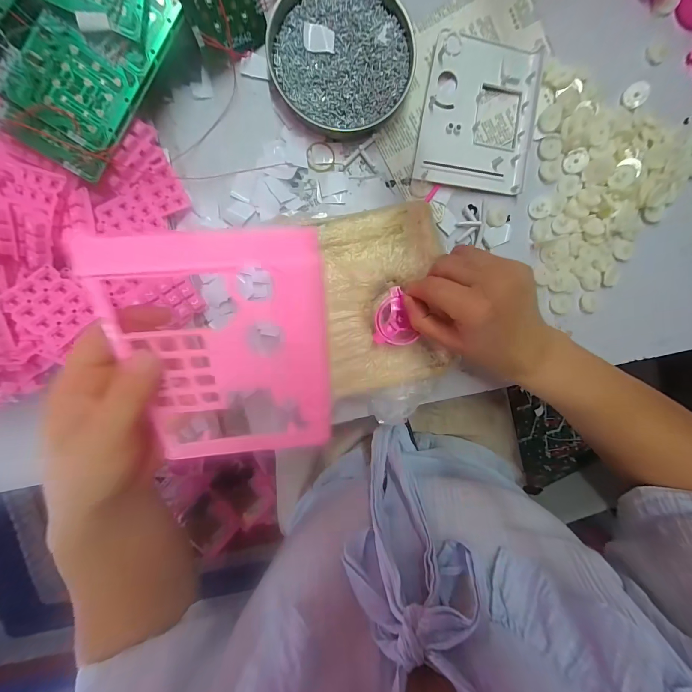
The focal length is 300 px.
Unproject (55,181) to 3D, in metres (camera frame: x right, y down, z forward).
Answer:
(-0.244, -0.138, 0.251)

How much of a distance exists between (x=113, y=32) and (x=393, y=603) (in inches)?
18.04

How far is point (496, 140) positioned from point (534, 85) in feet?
0.197

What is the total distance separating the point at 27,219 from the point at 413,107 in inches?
14.32

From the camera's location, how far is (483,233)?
32.6 cm

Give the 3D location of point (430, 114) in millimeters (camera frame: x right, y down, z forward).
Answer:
(85, -233, 302)

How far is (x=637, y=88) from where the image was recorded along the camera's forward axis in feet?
1.043

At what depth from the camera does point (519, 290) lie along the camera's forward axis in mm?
211

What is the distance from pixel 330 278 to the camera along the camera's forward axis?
11.71 inches

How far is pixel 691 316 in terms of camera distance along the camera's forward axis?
35.5cm

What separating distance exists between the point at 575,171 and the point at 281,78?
321mm

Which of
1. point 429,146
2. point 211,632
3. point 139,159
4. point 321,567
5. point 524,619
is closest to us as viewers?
point 524,619

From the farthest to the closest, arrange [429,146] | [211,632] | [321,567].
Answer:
1. [429,146]
2. [211,632]
3. [321,567]

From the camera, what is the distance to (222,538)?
3.001ft

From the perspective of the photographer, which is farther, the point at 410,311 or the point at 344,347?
the point at 344,347

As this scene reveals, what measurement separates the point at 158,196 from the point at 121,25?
4.64 inches

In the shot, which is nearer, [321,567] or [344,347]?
[321,567]

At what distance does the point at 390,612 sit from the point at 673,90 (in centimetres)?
56.9

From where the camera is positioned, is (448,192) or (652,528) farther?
(448,192)

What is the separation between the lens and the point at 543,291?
34.2 centimetres

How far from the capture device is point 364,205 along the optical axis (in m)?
0.319

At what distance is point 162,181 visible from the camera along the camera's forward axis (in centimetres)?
28.7

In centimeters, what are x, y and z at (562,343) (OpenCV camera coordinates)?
(17.5, -0.2, 24.2)
